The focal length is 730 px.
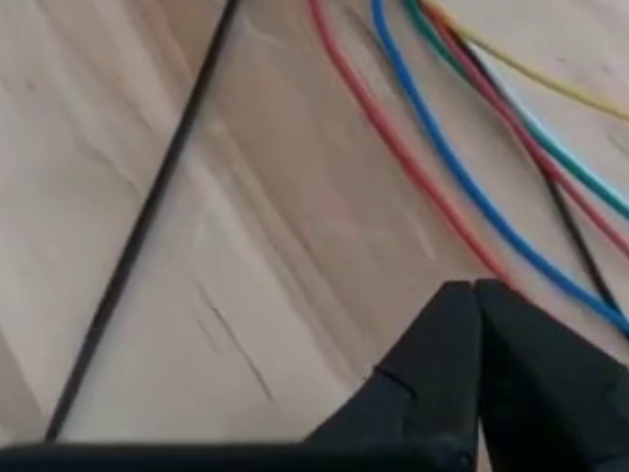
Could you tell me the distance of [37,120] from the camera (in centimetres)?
15.2

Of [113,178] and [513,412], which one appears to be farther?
[113,178]

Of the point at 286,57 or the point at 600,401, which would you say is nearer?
the point at 600,401

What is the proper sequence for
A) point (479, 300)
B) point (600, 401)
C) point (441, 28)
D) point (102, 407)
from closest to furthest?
point (600, 401)
point (479, 300)
point (102, 407)
point (441, 28)

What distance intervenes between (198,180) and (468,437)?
10.6cm

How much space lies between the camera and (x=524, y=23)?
0.204 meters

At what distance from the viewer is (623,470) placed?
54 mm

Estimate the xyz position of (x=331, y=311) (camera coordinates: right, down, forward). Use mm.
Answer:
(4, 15, 155)

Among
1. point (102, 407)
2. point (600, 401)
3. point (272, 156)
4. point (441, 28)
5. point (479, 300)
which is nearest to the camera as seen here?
point (600, 401)

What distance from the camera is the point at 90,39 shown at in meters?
0.161

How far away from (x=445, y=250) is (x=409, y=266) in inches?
0.41

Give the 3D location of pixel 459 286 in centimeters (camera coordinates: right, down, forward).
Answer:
(2.0, 0.7, 10.1)

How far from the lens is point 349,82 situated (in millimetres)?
177

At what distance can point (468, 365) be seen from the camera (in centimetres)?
7.5

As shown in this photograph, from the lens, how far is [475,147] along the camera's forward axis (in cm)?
18.2

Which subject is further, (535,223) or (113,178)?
(535,223)

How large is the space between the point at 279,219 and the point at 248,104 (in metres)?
0.028

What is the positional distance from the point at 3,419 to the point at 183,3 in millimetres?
96

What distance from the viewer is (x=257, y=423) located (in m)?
0.142

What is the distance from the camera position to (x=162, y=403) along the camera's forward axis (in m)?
0.139

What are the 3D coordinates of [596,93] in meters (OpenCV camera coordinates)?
(0.083, -0.042, 0.203)

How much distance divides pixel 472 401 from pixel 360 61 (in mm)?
128

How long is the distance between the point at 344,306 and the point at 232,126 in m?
0.047
